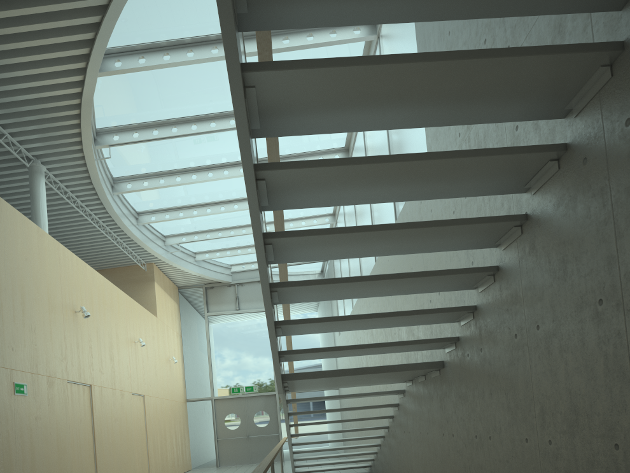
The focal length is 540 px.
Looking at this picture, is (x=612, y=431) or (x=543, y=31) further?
(x=543, y=31)

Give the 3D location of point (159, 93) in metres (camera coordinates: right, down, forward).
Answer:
(-2.18, -1.91, 8.52)

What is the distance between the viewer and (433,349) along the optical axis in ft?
16.1

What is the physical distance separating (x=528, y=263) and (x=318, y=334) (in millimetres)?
13887

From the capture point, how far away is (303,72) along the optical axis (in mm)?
2385

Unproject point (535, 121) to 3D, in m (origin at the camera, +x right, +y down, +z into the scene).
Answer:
(1.19, -0.58, 3.21)

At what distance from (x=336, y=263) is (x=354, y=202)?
11664 millimetres

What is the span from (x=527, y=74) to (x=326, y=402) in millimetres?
14666

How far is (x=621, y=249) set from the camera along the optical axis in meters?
2.34

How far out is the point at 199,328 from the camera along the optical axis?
16.7 m

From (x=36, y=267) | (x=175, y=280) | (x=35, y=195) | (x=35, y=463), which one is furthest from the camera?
(x=175, y=280)

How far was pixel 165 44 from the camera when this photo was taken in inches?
300

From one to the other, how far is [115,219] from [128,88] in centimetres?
344

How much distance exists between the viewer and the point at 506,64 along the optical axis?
246 cm

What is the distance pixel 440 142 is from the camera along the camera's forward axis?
499 cm

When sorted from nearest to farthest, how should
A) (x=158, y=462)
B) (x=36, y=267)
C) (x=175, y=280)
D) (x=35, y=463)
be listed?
(x=35, y=463)
(x=36, y=267)
(x=158, y=462)
(x=175, y=280)

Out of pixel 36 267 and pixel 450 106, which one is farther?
pixel 36 267

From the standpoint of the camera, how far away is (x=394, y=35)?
6.92 meters

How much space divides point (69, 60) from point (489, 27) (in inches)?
191

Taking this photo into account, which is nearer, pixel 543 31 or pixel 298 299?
pixel 543 31

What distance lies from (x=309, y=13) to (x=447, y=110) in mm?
772

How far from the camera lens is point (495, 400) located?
365 centimetres

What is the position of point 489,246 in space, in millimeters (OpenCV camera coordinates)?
(1138, 66, 3654)
